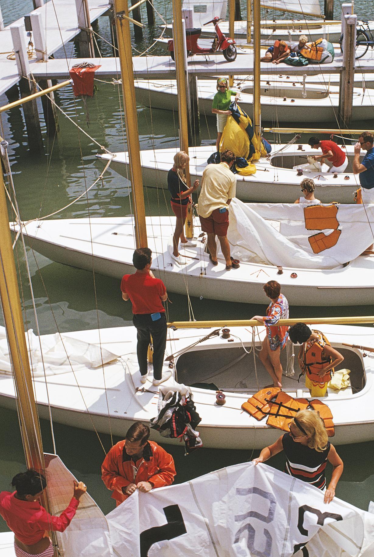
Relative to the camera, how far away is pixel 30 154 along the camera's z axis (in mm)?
15748

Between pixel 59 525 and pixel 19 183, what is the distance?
1076cm

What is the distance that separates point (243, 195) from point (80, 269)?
296cm

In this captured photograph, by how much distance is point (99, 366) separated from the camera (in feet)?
25.0

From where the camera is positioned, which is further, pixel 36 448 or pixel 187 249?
pixel 187 249

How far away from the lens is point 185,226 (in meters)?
9.72

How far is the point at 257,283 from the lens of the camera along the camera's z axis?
8.97 meters

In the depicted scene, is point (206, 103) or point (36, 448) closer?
point (36, 448)

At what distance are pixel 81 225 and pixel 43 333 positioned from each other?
186 cm

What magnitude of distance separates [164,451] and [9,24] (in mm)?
21820

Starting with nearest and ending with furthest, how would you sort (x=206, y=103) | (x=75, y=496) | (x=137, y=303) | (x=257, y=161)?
(x=75, y=496)
(x=137, y=303)
(x=257, y=161)
(x=206, y=103)

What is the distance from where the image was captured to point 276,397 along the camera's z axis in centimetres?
688

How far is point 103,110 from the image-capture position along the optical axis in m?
18.2

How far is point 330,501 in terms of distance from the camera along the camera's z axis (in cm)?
485

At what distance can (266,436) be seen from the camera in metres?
6.90

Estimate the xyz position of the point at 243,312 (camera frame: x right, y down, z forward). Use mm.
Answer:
(734, 442, 9428)

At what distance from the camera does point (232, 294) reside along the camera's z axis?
9.21 metres

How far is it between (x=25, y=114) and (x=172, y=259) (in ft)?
24.8

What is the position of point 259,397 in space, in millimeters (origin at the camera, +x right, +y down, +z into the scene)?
(695, 1142, 6978)

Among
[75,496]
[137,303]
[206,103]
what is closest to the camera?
[75,496]

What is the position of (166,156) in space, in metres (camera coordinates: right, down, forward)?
(-0.37, -2.16, 12.82)

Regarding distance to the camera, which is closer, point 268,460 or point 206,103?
point 268,460

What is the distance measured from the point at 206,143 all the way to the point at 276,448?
1091 cm
